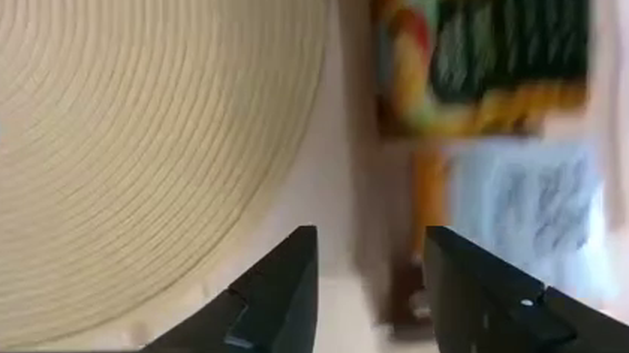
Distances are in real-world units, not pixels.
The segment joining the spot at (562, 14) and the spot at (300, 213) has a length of 15.0 cm.
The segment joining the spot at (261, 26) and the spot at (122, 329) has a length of 17.4 cm.
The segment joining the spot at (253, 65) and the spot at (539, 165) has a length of 13.8 cm.
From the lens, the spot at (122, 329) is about 26.4 cm away.
